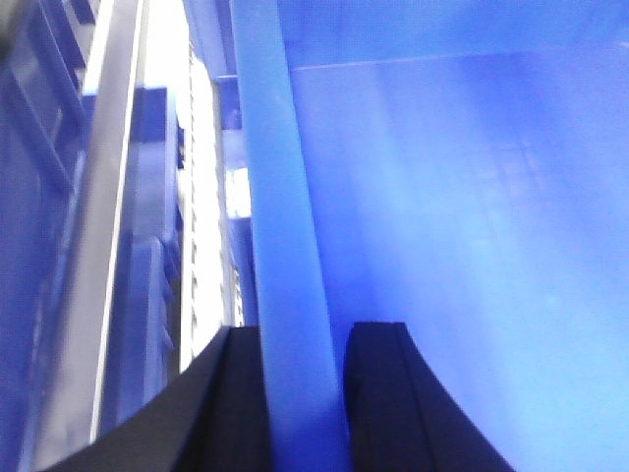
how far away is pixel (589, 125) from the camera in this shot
34.0cm.

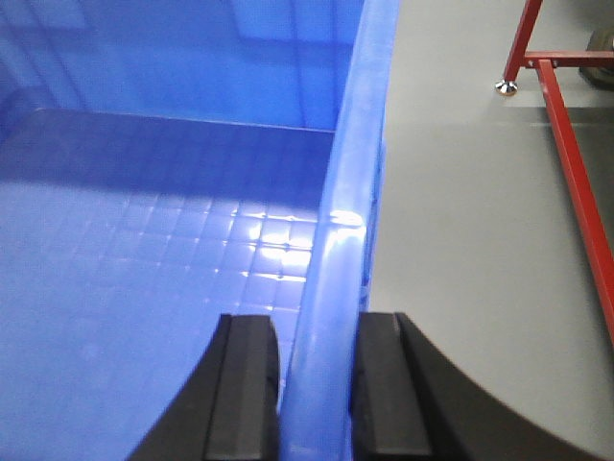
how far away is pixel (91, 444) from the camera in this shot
24.9cm.

